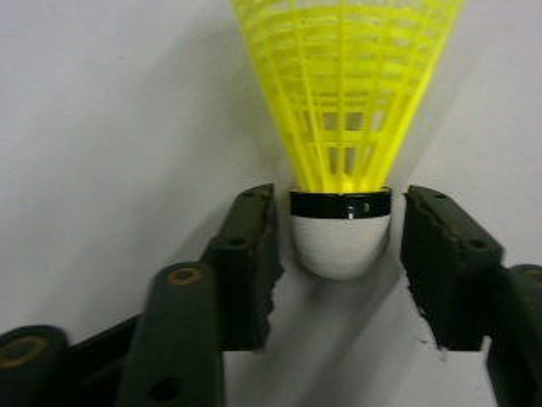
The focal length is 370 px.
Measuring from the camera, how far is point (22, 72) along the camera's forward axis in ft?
0.382

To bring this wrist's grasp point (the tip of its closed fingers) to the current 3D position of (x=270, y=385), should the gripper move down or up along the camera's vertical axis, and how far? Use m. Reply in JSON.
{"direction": "down", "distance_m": 0.043}

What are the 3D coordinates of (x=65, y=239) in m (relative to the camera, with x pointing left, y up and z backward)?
(0.057, -0.010, -0.109)

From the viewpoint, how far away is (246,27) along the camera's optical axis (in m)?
0.077

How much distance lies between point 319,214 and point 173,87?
0.067 metres

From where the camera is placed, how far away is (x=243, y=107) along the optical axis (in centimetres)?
11.5

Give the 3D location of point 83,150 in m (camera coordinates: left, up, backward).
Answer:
(0.054, 0.016, -0.113)

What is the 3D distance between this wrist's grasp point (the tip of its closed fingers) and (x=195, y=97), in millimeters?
59

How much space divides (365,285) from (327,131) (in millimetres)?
53

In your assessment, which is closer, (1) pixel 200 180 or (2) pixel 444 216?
(2) pixel 444 216

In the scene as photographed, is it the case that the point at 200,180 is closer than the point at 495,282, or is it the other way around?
the point at 495,282

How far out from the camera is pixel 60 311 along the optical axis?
10.6 centimetres

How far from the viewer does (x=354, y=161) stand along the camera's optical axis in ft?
0.252

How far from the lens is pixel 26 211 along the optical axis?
0.360 ft

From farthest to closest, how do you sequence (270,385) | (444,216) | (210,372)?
(270,385) → (444,216) → (210,372)

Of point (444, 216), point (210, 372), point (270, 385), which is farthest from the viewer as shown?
point (270, 385)

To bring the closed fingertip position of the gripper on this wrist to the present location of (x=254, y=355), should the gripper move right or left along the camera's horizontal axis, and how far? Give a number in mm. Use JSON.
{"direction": "left", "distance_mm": 25}

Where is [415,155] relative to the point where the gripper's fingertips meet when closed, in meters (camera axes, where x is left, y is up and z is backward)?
(-0.026, 0.023, -0.002)

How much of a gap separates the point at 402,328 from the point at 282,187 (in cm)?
5.5

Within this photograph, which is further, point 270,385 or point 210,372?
point 270,385

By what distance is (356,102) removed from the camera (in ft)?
0.238

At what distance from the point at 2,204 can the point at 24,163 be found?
0.013 meters

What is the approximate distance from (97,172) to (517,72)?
140 millimetres

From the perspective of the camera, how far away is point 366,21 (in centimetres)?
6.6

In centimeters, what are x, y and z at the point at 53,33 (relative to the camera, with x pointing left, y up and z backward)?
(6.6, 5.2, -11.8)

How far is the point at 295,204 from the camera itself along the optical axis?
0.081 metres
